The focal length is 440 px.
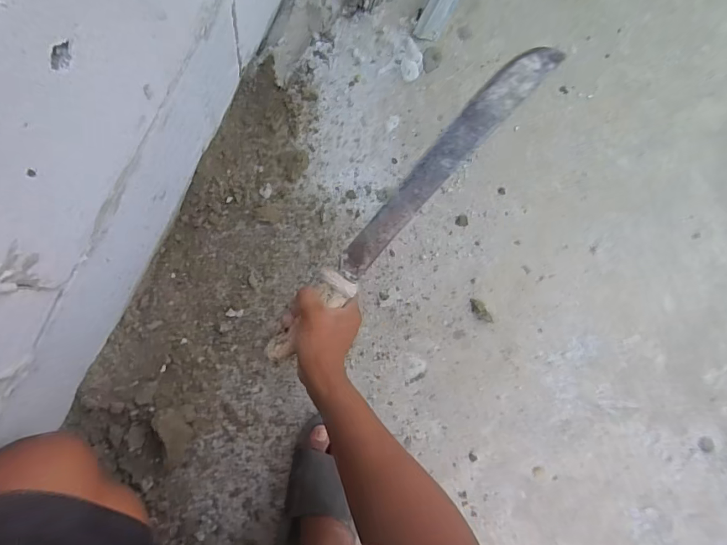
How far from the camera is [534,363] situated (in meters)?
0.672

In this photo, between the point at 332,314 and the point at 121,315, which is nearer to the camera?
the point at 332,314

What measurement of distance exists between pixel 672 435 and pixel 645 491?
3.82 inches

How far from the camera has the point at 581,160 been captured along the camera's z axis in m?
0.728

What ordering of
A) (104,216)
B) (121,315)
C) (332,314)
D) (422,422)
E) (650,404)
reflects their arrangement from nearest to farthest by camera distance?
(104,216)
(332,314)
(121,315)
(422,422)
(650,404)

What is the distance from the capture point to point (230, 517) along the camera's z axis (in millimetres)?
576

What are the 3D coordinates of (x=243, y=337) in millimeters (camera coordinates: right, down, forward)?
(-165, 89, 583)

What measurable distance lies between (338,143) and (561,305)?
1.367ft

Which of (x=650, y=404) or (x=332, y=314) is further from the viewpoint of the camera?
(x=650, y=404)

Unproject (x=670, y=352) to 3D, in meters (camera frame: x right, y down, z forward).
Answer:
(0.477, 0.125, 0.718)

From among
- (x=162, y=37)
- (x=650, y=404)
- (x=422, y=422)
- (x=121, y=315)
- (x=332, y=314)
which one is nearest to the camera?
(x=162, y=37)

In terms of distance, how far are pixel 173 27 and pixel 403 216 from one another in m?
0.269

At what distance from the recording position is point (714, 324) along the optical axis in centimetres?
74.0

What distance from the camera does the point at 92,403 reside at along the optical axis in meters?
0.501

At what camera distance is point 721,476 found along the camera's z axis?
741 mm

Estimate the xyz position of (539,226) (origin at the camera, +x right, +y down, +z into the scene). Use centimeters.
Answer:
(26.9, -7.1, 69.1)

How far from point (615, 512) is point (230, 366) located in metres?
0.624

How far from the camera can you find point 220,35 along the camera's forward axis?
1.378ft

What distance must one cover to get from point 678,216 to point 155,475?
2.830ft

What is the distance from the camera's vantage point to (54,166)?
252 mm

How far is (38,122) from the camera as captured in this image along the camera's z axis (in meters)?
0.220

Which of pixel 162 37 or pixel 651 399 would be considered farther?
pixel 651 399

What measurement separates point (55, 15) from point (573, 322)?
70.5cm
